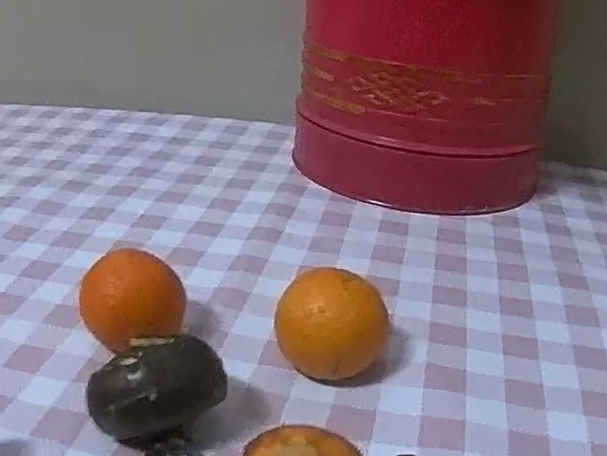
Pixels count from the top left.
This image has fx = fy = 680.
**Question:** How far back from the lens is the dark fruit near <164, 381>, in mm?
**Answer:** about 184 mm

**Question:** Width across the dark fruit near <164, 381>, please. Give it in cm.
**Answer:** about 2.7 cm

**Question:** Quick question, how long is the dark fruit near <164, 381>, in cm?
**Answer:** about 4.0 cm

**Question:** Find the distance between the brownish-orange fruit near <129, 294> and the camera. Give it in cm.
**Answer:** about 22.5 cm

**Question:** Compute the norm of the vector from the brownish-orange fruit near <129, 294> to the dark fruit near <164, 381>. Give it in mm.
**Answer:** about 52 mm

